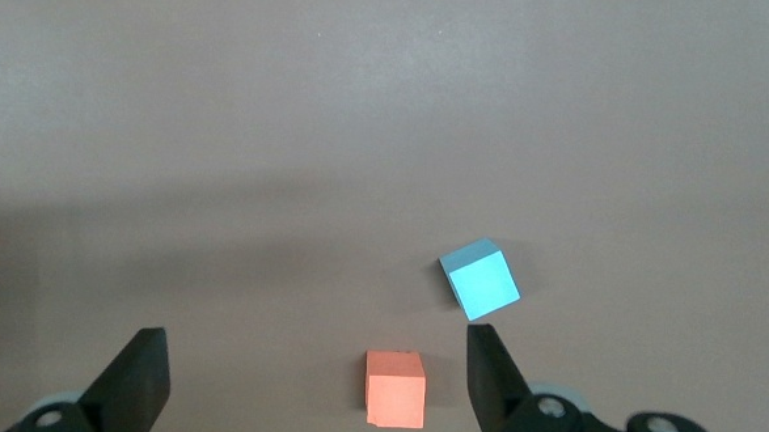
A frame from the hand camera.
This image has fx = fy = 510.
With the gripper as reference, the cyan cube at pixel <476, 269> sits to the right.
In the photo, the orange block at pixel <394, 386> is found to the right of the gripper.
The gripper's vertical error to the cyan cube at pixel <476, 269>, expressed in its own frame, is 114 mm down.
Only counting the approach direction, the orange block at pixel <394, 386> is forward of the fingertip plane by 363 mm.
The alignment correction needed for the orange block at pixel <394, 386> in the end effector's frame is 60 mm right and 247 mm down.
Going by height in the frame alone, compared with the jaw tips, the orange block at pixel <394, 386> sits lower.
